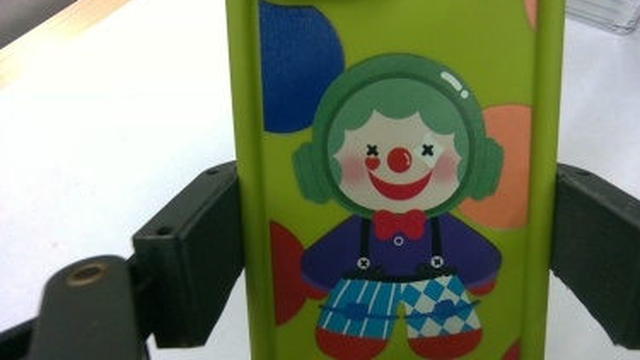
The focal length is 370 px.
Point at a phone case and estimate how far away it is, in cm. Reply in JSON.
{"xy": [395, 45], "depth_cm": 7.6}
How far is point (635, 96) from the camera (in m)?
0.220
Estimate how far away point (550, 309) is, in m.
0.168
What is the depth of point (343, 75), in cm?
7.7
